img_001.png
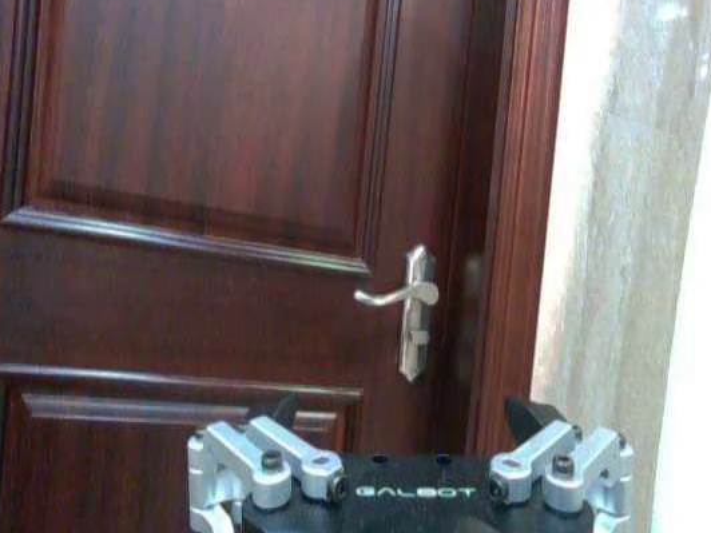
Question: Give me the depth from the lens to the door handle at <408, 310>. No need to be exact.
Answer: Around 58 centimetres.

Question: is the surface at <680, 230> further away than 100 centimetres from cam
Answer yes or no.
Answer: no

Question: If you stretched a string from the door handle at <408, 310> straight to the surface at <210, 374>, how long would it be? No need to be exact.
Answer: roughly 26 centimetres

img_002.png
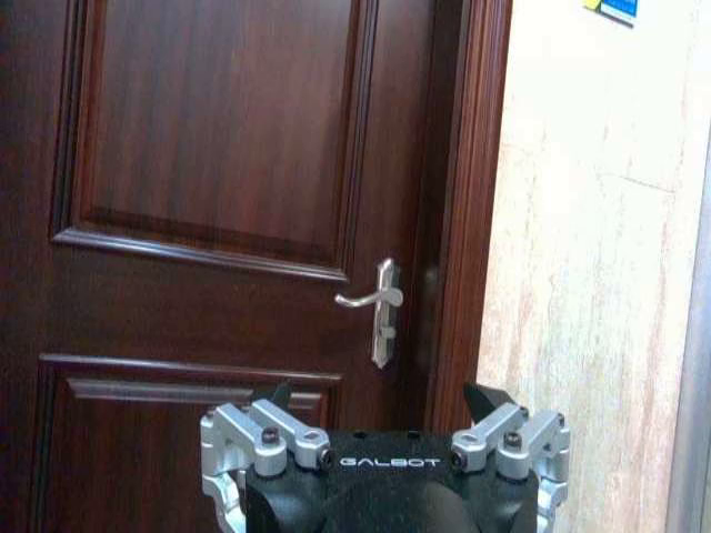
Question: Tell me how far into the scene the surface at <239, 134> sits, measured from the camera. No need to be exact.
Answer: The depth is 55 centimetres.

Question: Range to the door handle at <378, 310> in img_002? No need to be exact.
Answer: I'd say 61 centimetres.

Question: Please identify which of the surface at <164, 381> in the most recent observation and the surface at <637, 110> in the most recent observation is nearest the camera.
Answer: That's the surface at <164, 381> in the most recent observation.

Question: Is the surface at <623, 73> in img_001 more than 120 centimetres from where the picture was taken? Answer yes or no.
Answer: no

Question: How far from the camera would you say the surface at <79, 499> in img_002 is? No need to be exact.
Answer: The depth is 51 centimetres.

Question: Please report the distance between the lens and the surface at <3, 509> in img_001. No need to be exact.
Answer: Somewhere near 51 centimetres.

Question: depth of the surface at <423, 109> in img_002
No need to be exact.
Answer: Approximately 63 centimetres.

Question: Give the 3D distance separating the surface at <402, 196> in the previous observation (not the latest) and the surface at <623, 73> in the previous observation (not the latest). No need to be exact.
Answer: Roughly 32 centimetres.

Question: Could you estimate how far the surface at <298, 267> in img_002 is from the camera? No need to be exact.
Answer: It's 58 centimetres away.

